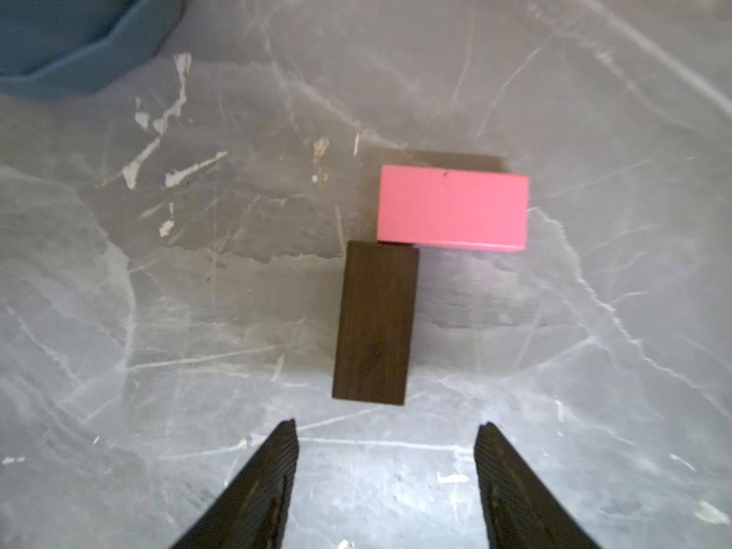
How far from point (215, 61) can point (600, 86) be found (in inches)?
6.77

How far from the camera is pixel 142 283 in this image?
0.139 meters

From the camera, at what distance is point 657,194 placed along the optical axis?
0.428 ft

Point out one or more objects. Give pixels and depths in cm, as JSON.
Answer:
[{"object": "pink block", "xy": [453, 211], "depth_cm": 12.0}, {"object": "brown block", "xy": [375, 323], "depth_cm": 12.2}]

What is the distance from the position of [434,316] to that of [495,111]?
0.090 m

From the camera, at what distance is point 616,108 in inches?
5.14

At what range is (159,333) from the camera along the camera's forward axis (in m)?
0.139

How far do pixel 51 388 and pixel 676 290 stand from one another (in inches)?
10.96

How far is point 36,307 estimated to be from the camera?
0.460 ft

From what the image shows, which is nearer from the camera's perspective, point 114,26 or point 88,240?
point 114,26

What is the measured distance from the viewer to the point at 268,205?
5.35 inches

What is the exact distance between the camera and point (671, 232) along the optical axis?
130 mm

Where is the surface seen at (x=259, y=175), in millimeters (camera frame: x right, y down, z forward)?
(-46, -41, 136)

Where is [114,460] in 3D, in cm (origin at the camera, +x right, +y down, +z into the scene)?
(-10.8, 7.5, 14.1)

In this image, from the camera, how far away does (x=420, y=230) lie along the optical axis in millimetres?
121

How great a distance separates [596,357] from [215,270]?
6.78 inches

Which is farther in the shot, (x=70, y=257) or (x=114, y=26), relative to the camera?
(x=70, y=257)
